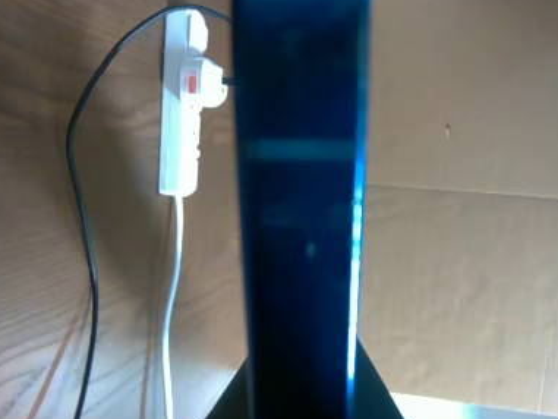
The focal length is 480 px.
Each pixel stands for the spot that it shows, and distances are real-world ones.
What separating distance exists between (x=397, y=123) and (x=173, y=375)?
1.870 feet

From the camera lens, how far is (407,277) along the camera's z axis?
0.91m

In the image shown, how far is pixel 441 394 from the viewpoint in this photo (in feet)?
3.04

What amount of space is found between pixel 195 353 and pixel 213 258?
0.14 m

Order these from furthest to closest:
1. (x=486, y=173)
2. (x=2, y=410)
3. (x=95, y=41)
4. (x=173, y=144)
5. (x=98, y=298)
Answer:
1. (x=486, y=173)
2. (x=173, y=144)
3. (x=98, y=298)
4. (x=95, y=41)
5. (x=2, y=410)

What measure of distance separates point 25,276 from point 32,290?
0.01 meters

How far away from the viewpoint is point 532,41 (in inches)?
30.80

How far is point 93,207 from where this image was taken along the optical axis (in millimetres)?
421

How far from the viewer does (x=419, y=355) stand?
0.93 m

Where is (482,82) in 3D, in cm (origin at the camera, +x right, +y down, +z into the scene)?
(36.5, -22.7, 81.7)

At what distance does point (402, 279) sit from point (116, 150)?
636mm

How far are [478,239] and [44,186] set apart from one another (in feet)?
2.44

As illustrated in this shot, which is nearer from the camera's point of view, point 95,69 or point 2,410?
point 2,410

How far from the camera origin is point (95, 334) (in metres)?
0.44

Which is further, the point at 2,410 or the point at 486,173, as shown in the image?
the point at 486,173

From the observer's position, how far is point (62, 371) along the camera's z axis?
1.316 ft

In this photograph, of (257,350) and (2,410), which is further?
(2,410)

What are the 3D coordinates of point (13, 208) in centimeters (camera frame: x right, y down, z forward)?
(-17.6, -0.1, 33.0)

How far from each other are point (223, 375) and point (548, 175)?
0.68 meters

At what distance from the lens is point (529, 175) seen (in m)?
0.82

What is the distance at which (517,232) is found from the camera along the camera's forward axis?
33.08 inches

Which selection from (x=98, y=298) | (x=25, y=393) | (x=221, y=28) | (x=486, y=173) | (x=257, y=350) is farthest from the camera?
(x=486, y=173)

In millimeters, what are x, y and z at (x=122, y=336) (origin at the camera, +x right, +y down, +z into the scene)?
(-155, 126, 492)
